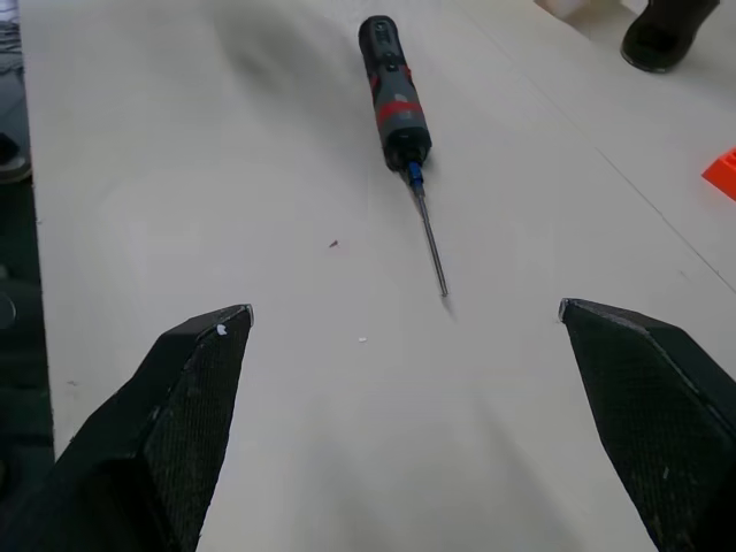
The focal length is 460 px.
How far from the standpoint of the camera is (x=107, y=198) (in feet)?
0.925

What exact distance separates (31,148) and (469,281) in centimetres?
30.0

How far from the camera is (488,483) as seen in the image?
8.17 inches

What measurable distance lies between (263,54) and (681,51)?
14.64 inches

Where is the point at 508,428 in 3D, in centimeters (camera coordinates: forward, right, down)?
(22.4, 7.2, 7.4)

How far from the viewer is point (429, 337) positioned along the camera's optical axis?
25.1 centimetres

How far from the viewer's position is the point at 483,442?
0.220 meters

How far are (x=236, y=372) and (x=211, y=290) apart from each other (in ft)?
0.567

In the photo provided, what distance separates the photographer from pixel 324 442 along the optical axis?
0.209 meters

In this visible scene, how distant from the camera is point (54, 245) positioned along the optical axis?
262 mm

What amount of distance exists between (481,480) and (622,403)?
0.148 m

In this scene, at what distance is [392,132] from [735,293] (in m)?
0.245

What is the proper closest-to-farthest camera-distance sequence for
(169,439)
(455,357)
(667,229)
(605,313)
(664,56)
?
1. (169,439)
2. (605,313)
3. (455,357)
4. (667,229)
5. (664,56)

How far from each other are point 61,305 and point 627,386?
0.266 metres

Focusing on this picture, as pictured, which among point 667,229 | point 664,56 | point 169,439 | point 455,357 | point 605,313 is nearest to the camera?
point 169,439

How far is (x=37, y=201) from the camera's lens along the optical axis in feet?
0.910

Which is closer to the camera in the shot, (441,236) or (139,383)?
(139,383)

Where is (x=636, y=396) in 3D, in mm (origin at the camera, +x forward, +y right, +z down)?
(75, 46, 20)

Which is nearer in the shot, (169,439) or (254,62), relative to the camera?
(169,439)

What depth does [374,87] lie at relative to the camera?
33.0 centimetres

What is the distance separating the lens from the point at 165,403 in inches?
2.45

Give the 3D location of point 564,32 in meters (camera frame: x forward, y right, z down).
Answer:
(0.443, 0.199, -0.243)
